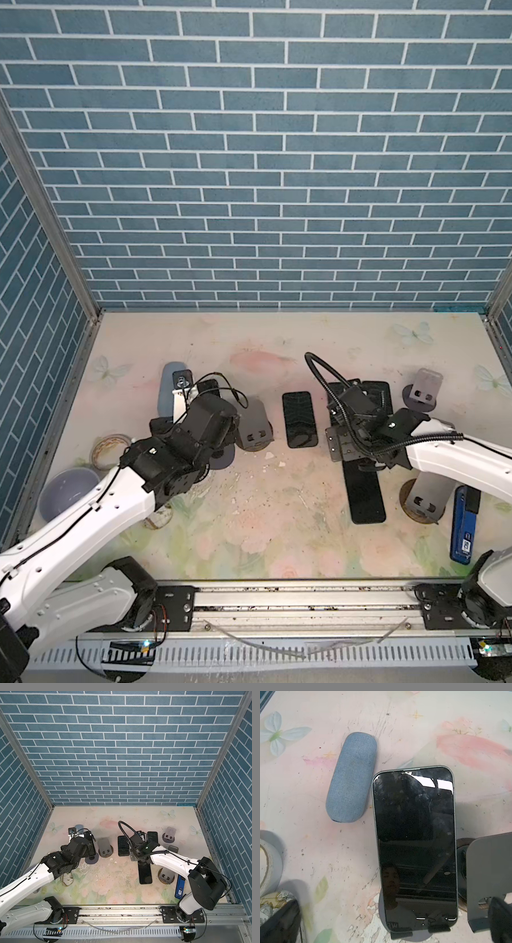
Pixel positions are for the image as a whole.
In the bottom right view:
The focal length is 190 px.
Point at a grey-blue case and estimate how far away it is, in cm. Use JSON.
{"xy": [352, 782], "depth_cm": 30.1}
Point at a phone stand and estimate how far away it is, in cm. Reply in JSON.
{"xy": [405, 933], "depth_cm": 18.4}
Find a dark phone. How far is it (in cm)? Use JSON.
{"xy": [414, 846], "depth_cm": 17.1}
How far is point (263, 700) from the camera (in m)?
0.49
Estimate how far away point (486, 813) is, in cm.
31.2
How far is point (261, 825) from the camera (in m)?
0.30
